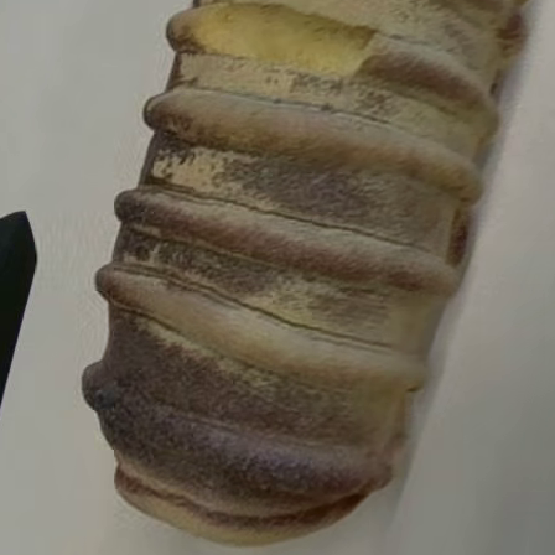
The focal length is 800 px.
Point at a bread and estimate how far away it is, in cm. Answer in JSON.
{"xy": [275, 284], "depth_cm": 13.9}
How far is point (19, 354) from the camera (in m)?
0.20
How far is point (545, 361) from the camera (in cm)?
16.6
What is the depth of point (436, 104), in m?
0.14
